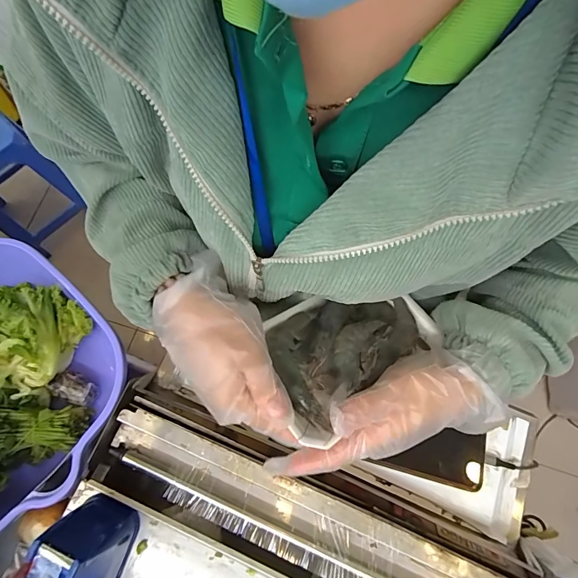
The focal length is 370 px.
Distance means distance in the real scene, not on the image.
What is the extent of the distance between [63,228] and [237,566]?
4.633ft

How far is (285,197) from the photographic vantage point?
0.257 m

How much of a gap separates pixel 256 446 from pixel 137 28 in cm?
39.5

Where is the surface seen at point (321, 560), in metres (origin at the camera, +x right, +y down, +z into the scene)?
(0.031, 0.268, 0.362)

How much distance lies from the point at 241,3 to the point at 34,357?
19.05 inches

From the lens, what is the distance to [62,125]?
0.290 m

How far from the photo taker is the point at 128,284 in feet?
1.010

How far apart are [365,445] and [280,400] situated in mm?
79

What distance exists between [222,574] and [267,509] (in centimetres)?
7.5

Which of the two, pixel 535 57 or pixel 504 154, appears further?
pixel 504 154

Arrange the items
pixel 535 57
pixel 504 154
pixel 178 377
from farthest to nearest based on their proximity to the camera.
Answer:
pixel 178 377, pixel 504 154, pixel 535 57

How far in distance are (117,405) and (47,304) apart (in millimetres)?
196

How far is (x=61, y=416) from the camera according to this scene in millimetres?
455

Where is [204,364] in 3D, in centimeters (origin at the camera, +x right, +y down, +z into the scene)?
(-6.2, 5.6, 26.8)

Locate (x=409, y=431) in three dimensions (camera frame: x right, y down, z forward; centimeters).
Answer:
(9.0, 10.8, 28.2)

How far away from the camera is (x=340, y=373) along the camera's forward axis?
310 millimetres

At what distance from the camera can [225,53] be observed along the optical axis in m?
0.206

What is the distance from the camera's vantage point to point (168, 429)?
1.308ft

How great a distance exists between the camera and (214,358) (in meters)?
0.266

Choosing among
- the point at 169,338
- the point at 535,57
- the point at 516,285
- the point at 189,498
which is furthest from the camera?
the point at 189,498

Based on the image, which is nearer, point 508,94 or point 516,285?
point 508,94

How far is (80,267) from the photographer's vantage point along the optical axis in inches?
53.87

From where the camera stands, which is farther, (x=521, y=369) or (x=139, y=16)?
(x=521, y=369)
